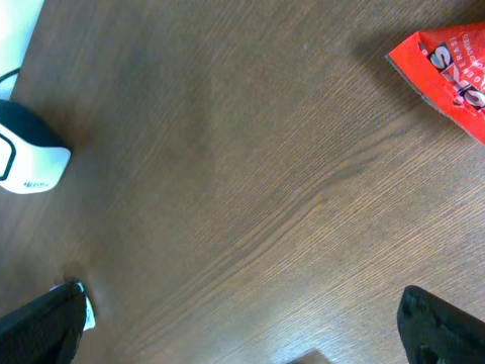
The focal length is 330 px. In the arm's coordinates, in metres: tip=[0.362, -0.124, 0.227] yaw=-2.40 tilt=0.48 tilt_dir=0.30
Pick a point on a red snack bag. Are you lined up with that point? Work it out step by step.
Red snack bag: pixel (480, 67)
Where the gripper would land: (350, 167)
Error right in the picture ≈ 0.081 m
Error up in the picture ≈ 0.080 m
Picture right, in the arm's axes = (cos(yaw), sin(yaw)) = (cos(-2.40), sin(-2.40)) = (-0.737, -0.675)
Picture up, in the arm's axes = (-sin(yaw), cos(yaw)) = (0.675, -0.737)
Move = error right * picture right + error up * picture up = 0.081 * (-0.737, -0.675) + 0.080 * (0.675, -0.737) = (-0.006, -0.114) m
Target = tip + move = (0.362, -0.124) + (-0.006, -0.114) = (0.356, -0.238) m
Length of the move = sqrt((-0.006)^2 + (-0.114)^2) = 0.114 m
Lined up (within 0.02 m)? 0.114 >= 0.02, so no
